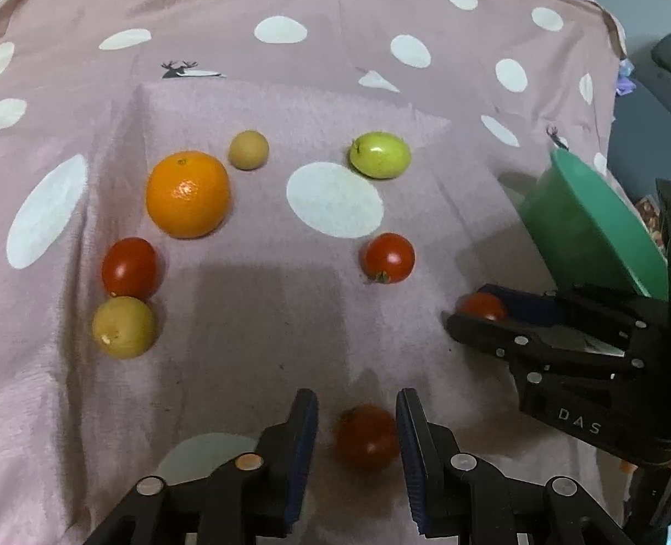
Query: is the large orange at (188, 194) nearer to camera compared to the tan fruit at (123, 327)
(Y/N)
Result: N
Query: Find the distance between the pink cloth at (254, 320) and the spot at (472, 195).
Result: approx. 18.8 cm
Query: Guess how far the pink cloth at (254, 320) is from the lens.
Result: approx. 15.9 cm
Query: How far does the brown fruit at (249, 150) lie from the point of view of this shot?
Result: approx. 20.2 cm
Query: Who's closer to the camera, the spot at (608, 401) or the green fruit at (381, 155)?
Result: the spot at (608, 401)
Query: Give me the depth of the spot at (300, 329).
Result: approx. 16.3 cm
